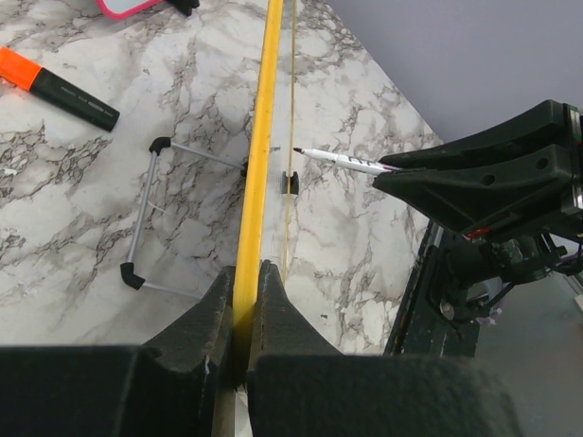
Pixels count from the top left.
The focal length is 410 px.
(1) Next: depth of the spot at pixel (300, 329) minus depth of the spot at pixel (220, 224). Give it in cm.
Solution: -32.5 cm
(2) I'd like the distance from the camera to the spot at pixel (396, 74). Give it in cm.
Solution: 81.7 cm
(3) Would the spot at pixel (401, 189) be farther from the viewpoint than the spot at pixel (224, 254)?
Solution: no
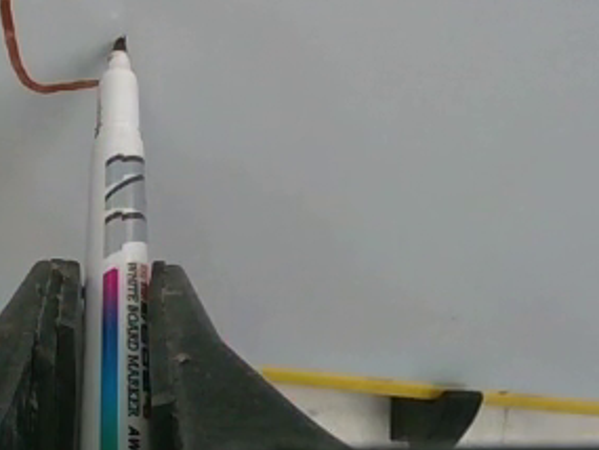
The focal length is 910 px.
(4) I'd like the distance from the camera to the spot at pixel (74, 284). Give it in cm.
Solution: 12.8 cm
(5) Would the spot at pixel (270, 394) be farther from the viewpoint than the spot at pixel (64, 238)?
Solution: no
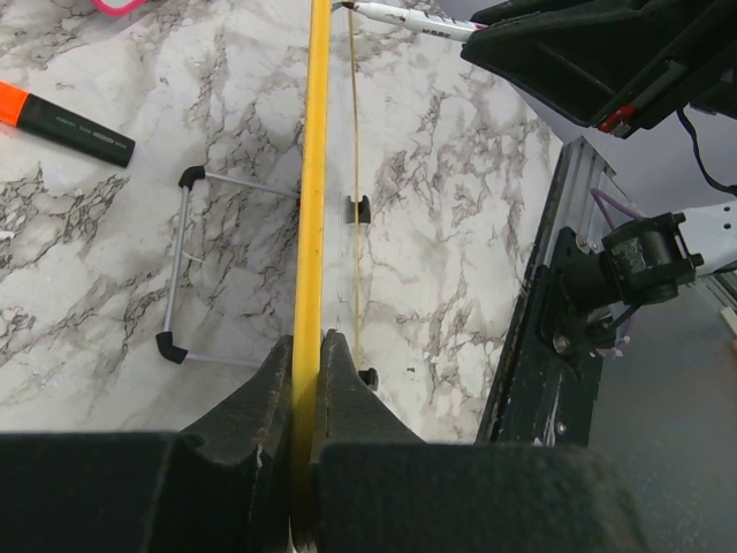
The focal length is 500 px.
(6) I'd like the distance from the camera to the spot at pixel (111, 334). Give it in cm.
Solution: 31.4 cm
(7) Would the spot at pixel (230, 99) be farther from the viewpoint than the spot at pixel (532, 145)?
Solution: no
